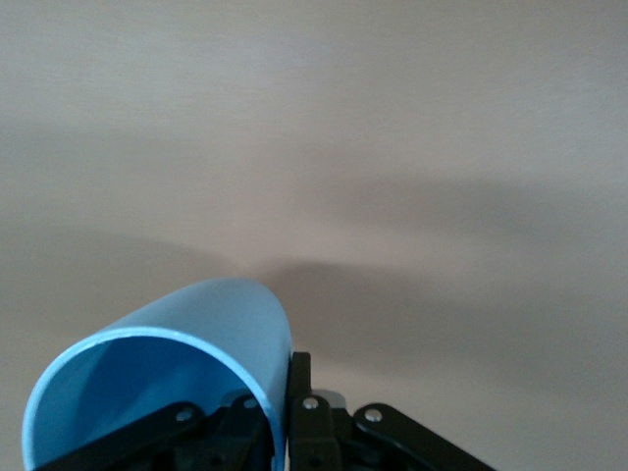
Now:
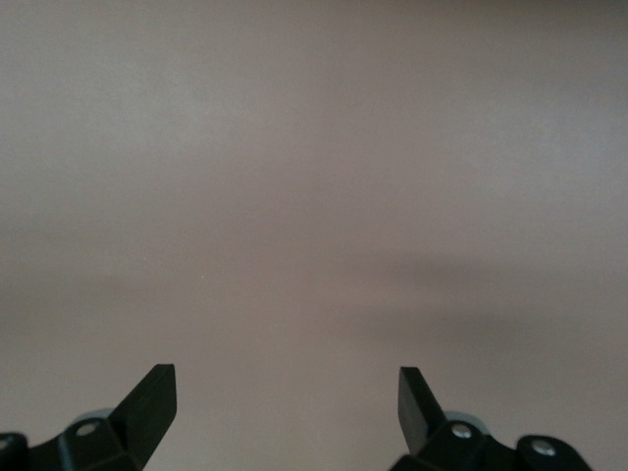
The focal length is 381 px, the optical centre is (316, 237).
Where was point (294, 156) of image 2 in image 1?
[290, 249]
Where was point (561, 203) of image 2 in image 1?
out of view
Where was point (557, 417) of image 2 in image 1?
out of view
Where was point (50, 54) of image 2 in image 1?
out of view
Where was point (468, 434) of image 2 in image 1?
on the gripper
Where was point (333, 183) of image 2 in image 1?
[366, 303]
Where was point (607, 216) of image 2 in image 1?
out of view
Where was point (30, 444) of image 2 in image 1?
on the gripper
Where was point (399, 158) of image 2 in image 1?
[510, 263]
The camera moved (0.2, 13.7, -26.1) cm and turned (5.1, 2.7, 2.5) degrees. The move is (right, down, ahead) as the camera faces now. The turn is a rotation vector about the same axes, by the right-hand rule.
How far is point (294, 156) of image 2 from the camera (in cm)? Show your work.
In image 1: (290, 249)
Lens distortion: small
Without the rotation = (290, 249) rotated by (-5.1, -2.7, -2.5) degrees = (273, 285)
Disparity in y = 285 - 156 = 129 px
Pixels from centre = 285 - 237 = 48 px
Depth = (focal length * move down - pixels from centre * move ahead) / disparity = (381 * 13.7 - 48 * (-26.1)) / 129 = (5219.7 - (-1252.8)) / 129 = 6472.5 / 129 = 50.2 cm
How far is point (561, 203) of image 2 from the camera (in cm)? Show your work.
In image 1: out of view, so can't triangulate
Depth by eye: about 50.9 cm
